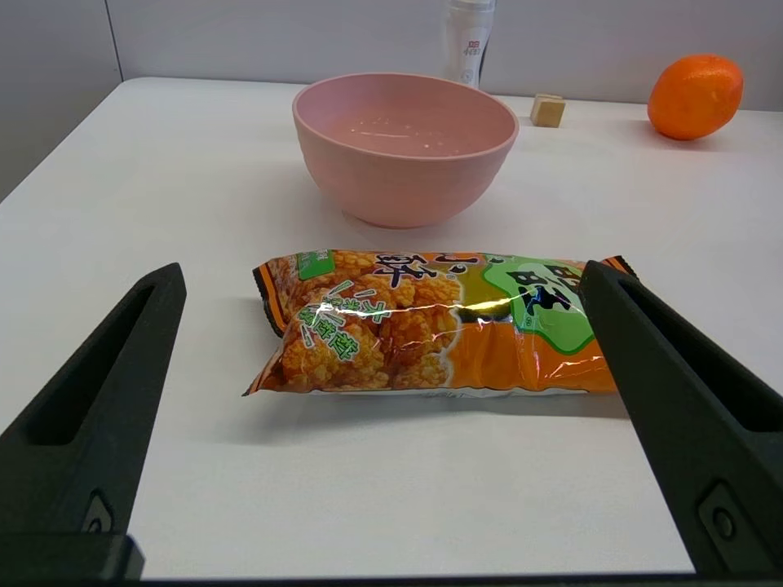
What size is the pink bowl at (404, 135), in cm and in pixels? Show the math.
Actual size ≈ 12.6 cm
Edges: (302, 150), (509, 150)
Apparent size = 509 − 302 = 207 px
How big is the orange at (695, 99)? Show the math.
Actual size ≈ 7.7 cm
Edges: (695, 55), (695, 139)
Apparent size = 139 − 55 = 84 px
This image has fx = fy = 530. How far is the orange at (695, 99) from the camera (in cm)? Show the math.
Depth = focal length × actual size ÷ apparent size = 530 × 7.7 ÷ 84 = 48.6 cm
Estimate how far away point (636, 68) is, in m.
0.580
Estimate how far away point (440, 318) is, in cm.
23.6
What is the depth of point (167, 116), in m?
0.508
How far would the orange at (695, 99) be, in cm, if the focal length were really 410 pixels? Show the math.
Depth = focal length × actual size ÷ apparent size = 410 × 7.7 ÷ 84 = 37.6 cm
